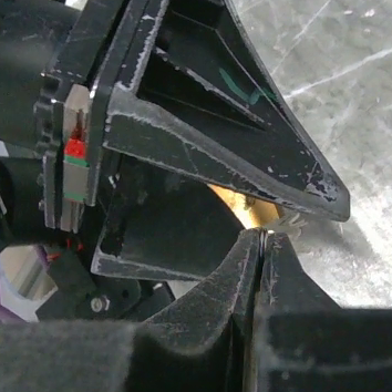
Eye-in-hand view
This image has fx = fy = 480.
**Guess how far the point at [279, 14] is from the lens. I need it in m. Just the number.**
0.292

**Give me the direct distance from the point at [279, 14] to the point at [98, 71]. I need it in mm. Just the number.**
181

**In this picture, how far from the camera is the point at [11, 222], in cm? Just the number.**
32.7

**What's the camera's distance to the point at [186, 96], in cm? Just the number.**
15.5

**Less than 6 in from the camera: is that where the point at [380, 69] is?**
no

